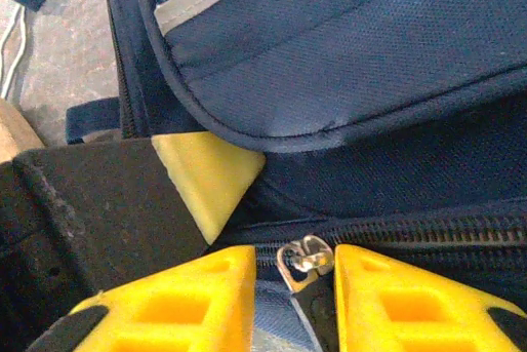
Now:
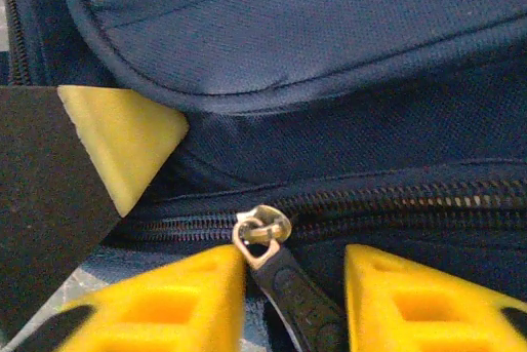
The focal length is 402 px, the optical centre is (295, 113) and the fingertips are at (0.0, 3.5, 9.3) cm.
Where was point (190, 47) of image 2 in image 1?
[254, 95]
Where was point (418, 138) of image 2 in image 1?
[472, 170]
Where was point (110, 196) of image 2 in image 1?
[198, 226]
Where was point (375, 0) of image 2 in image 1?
[414, 41]
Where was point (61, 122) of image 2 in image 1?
[155, 167]
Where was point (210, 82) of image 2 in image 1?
[272, 126]
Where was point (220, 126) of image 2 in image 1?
[292, 159]
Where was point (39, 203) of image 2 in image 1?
[143, 235]
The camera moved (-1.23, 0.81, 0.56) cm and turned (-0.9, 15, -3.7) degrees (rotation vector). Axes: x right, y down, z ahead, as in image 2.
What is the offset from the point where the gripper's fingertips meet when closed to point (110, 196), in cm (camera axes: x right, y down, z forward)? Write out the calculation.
In image 1: (198, 226)
Lens distortion: small
With the camera's turn undone = (198, 226) rotated by (0.9, -15, 3.7) degrees = (69, 220)
Disparity in x = 69 - 110 = -41 px
Pixels from centre = 69 - 295 = -226 px
Depth = (focal length * move right - pixels from centre * move ahead) / disparity = (402 * (-1.23) - (-226) * 0.56) / (-41) = (-494.46 - (-126.56)) / (-41) = -367.9 / (-41) = 9.0 cm
Right of the camera = (x - centre x) * depth / focal length = (110 - 295) * 9.0 / 402 = -4.1 cm
Down from the camera = (y - centre y) * depth / focal length = (196 - 113) * 9.0 / 402 = 1.9 cm
From the fingertips = (right, down, depth) - fingertips = (-4.1, 1.9, 9.0) - (0.0, 3.5, 9.3) = (-4.1, -1.6, -0.3) cm
Would the fingertips close on that exact spot? maybe
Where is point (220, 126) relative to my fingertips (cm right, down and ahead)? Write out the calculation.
In image 1: (292, 159)
Lens distortion: small
With the camera's turn undone = (292, 159) rotated by (0.9, -15, 3.7) degrees = (181, 150)
Disparity in x = 181 - 220 = -39 px
Pixels from centre = 181 - 295 = -114 px
Depth = (focal length * move right - pixels from centre * move ahead) / disparity = (402 * (-1.23) - (-114) * 0.56) / (-39) = (-494.46 - (-63.84)) / (-39) = -430.62 / (-39) = 11.0 cm
Right of the camera = (x - centre x) * depth / focal length = (220 - 295) * 11.0 / 402 = -2.1 cm
Down from the camera = (y - centre y) * depth / focal length = (126 - 113) * 11.0 / 402 = 0.4 cm
From the fingertips = (right, down, depth) - fingertips = (-2.1, 0.4, 11.0) - (0.0, 3.5, 9.3) = (-2.1, -3.1, 1.7) cm
Would the fingertips close on that exact spot? no
